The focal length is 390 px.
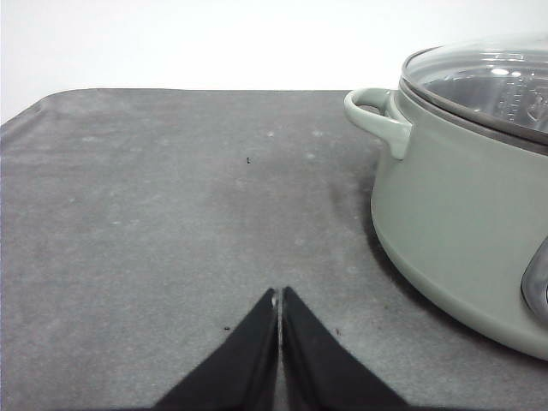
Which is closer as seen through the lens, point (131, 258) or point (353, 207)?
point (131, 258)

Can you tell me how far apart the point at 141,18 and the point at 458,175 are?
625 millimetres

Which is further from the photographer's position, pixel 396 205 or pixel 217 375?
pixel 396 205

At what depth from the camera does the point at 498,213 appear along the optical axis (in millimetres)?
198

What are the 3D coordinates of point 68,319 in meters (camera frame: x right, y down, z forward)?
(-0.147, 0.078, 0.266)

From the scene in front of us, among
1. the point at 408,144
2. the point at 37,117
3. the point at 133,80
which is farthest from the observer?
the point at 133,80

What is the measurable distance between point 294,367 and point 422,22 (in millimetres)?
733

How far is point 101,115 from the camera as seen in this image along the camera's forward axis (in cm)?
60.5

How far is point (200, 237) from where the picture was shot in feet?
1.13

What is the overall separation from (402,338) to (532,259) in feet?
0.33

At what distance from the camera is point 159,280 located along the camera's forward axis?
0.980 feet

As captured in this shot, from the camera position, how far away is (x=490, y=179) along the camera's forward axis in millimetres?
197

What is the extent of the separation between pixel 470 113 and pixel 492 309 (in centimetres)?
11.0

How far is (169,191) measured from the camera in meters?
0.41

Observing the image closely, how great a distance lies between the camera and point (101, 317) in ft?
0.88

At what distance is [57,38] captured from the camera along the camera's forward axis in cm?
65.6

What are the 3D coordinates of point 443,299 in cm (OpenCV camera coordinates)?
(10.1, 6.0, 24.7)

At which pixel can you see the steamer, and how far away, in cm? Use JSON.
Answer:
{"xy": [463, 223], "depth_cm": 21.5}
